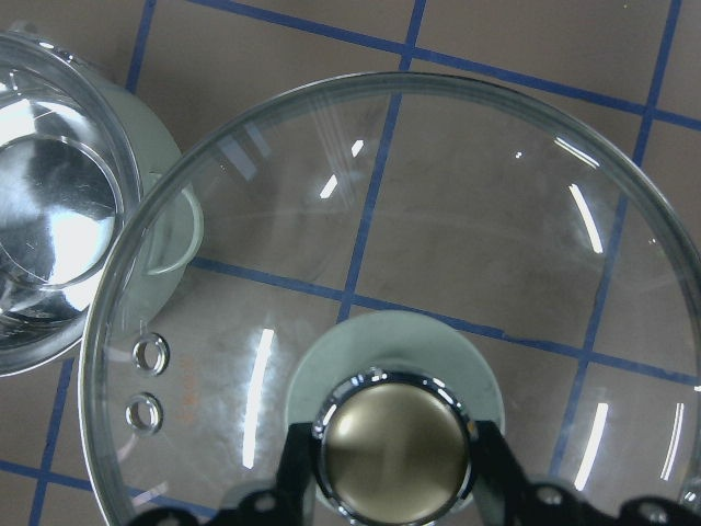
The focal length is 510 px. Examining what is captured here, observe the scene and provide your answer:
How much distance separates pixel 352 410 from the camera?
0.136 meters

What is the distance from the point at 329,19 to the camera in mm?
468

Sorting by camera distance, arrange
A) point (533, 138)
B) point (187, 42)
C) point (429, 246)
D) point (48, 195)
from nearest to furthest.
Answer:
point (533, 138), point (429, 246), point (48, 195), point (187, 42)

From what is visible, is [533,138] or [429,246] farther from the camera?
[429,246]

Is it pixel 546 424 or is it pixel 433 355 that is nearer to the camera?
pixel 433 355

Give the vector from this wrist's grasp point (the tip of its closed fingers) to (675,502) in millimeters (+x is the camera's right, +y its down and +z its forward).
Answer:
(54, -10, -57)

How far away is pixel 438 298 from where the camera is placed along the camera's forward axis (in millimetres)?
477

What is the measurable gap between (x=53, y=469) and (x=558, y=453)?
1.574 feet

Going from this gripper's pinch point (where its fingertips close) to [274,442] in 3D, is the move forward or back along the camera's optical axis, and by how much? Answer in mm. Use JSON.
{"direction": "forward", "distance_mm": 82}

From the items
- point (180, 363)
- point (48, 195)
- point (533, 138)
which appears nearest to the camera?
point (533, 138)

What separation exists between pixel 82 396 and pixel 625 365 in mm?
424

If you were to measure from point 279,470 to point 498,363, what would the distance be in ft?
1.236

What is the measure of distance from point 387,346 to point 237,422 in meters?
0.114

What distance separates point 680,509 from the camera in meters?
0.102

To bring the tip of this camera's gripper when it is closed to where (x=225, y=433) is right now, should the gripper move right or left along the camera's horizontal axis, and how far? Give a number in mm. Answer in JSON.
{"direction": "left", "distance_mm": 71}

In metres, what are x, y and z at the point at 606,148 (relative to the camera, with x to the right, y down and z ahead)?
(0.093, -0.041, 0.188)

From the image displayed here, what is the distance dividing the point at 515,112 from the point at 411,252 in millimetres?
265

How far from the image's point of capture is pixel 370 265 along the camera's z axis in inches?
18.65

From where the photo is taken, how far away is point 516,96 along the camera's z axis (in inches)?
7.42

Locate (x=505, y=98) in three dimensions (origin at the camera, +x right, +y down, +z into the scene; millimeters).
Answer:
(56, -61, 191)

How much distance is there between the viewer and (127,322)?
20.1 centimetres

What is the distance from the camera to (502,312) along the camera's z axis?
0.494 m

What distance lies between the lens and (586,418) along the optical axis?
0.441 m

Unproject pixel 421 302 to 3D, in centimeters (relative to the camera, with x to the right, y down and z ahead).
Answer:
(5.8, 3.9, 46.0)

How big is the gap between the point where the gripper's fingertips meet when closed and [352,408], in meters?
0.033

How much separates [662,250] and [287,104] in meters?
0.157

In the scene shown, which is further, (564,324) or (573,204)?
(564,324)
